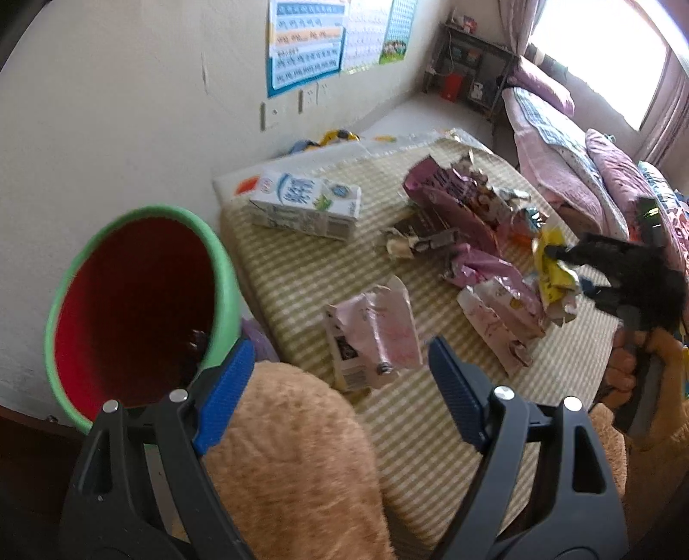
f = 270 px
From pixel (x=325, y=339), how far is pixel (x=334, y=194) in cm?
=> around 14.4 cm
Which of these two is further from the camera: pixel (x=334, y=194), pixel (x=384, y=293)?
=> pixel (x=334, y=194)
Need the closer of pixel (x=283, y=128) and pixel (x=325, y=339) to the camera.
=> pixel (x=325, y=339)
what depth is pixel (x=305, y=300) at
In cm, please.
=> around 23.9 cm
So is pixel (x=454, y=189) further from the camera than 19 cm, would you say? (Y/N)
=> Y
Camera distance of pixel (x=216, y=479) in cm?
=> around 8.9 cm
